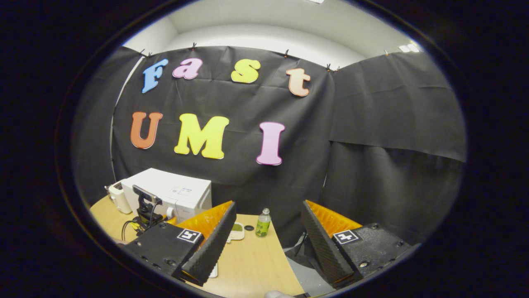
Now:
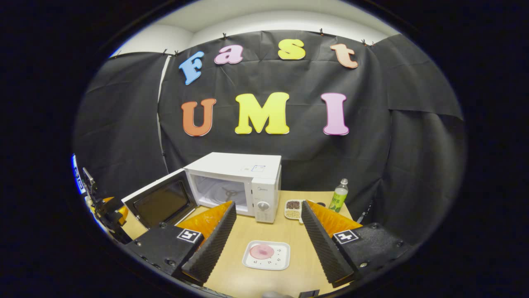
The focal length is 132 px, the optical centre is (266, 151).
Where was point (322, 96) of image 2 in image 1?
[261, 124]
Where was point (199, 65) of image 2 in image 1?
[159, 74]
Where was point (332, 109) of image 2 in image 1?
[268, 139]
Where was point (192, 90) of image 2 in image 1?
[145, 100]
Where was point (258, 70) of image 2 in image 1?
[207, 90]
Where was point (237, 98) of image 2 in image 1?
[181, 117]
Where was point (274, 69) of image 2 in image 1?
[222, 91]
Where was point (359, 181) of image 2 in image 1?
[291, 208]
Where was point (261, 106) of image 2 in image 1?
[201, 128]
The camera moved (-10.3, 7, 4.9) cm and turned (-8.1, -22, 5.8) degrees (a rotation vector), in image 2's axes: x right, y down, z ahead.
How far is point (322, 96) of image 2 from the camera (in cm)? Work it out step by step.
Same point in image 1: (261, 124)
Lens distortion: too large to triangulate
Estimated depth ~ 72.2 cm
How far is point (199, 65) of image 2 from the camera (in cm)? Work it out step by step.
Same point in image 1: (159, 74)
Lens distortion: too large to triangulate
Estimated depth ~ 69.2 cm
